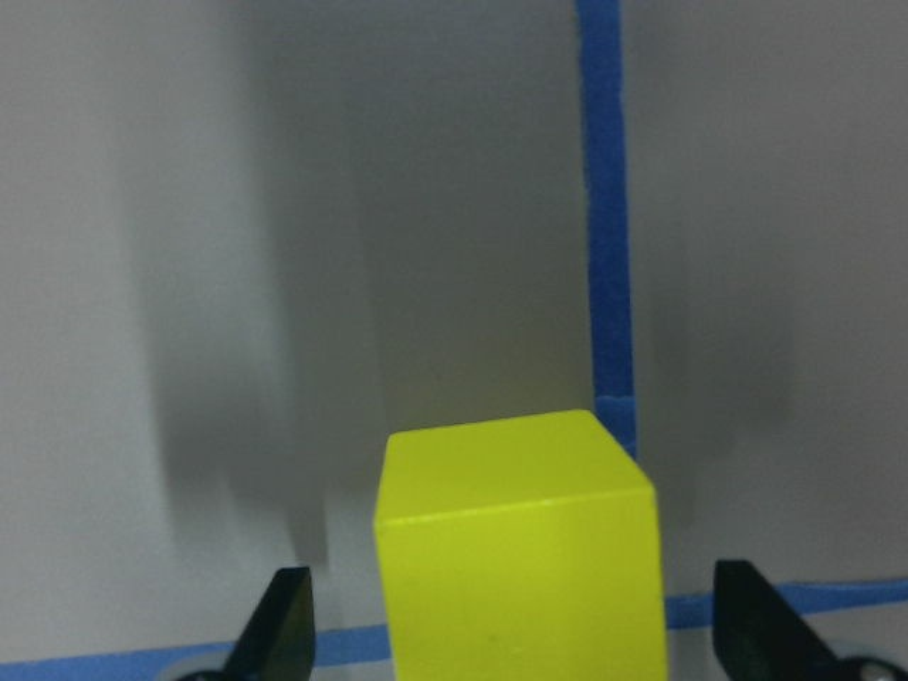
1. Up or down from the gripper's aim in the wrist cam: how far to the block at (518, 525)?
up 3.1 cm
